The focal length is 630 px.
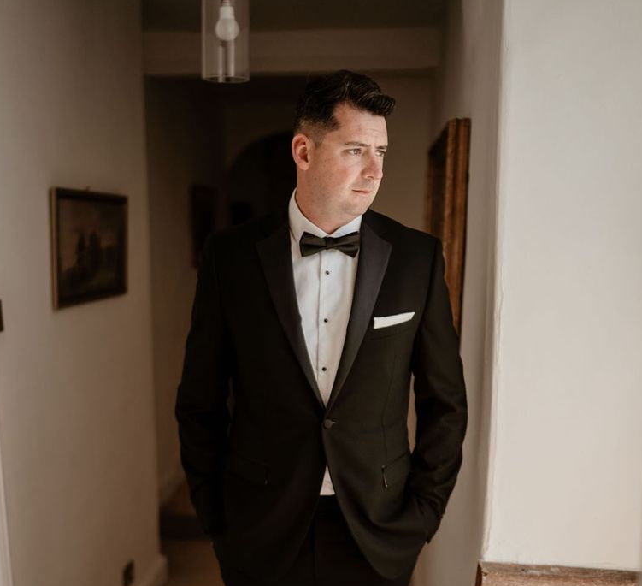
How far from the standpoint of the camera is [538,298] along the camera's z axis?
143cm

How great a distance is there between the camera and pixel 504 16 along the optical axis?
53.9 inches

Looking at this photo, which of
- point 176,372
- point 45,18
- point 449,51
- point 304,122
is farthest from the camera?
point 176,372

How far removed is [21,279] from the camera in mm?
2040

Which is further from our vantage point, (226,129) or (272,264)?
(226,129)

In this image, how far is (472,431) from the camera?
175 centimetres

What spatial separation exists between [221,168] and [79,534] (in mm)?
3463

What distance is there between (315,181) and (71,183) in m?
1.33

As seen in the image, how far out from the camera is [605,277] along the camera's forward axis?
4.64 feet

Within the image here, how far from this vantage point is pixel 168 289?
443 cm

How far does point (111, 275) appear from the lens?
2.70 metres

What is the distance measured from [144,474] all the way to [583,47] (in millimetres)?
2703

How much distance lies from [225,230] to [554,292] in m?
0.80

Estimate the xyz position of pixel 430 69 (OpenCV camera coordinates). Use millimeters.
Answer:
(567, -1157, 3250)

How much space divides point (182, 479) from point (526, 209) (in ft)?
12.9

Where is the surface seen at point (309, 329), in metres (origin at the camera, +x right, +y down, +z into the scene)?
(-0.03, 0.09, 1.49)

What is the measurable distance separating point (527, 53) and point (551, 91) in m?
0.10

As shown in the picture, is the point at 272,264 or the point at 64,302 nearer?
the point at 272,264

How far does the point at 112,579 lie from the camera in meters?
2.76

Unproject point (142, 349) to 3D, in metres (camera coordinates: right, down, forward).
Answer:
(-0.87, 0.28, 3.06)

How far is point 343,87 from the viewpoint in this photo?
52.5 inches

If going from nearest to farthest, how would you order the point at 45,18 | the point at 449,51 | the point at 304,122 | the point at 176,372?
the point at 304,122 < the point at 45,18 < the point at 449,51 < the point at 176,372

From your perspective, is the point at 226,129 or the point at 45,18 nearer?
the point at 45,18
